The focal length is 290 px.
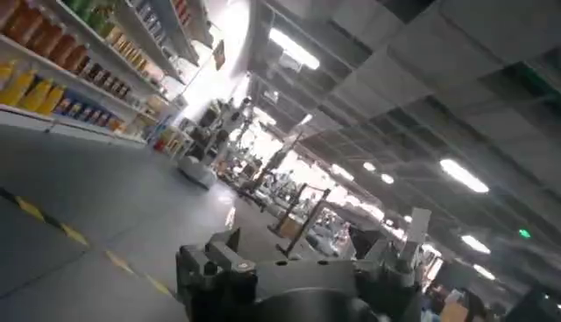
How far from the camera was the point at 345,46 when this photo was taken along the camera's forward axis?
429.1cm
